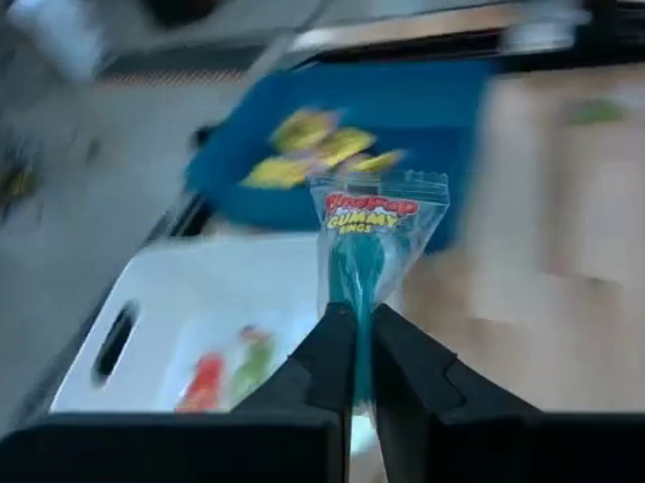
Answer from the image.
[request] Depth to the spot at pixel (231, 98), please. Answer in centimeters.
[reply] 261.8 centimetres
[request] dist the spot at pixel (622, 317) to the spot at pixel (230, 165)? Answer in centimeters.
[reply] 36.7 centimetres
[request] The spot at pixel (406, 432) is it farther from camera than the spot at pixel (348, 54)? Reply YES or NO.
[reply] NO
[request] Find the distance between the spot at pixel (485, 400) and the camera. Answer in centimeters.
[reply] 6.1 centimetres
